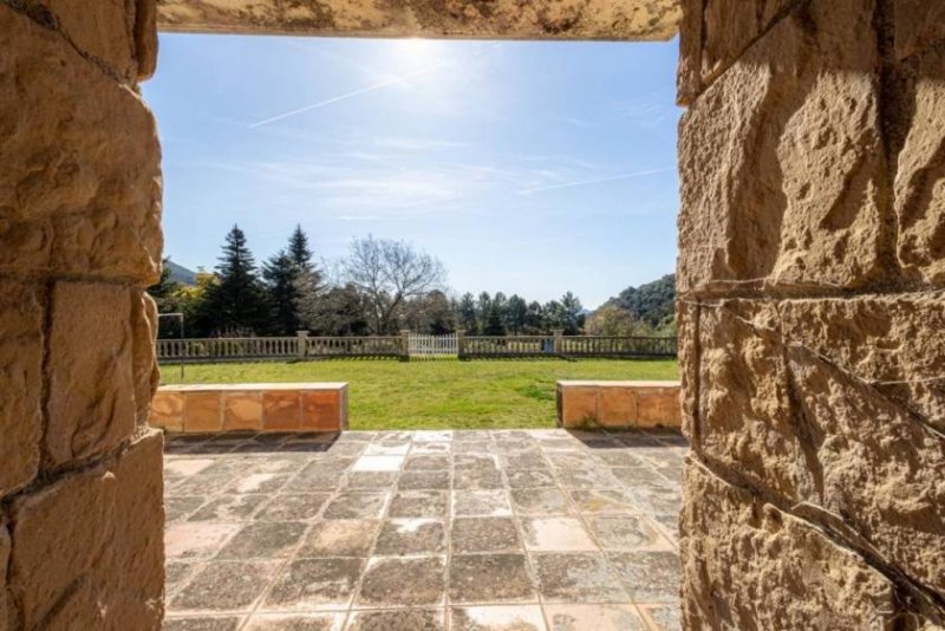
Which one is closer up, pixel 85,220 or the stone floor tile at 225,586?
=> pixel 85,220
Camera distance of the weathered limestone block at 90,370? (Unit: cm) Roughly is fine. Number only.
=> 119
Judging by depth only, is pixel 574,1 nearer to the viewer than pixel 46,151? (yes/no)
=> no
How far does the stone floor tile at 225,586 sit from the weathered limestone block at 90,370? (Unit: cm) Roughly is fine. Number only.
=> 116
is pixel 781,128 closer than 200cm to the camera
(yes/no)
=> yes
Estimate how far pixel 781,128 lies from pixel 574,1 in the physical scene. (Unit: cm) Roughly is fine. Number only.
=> 75
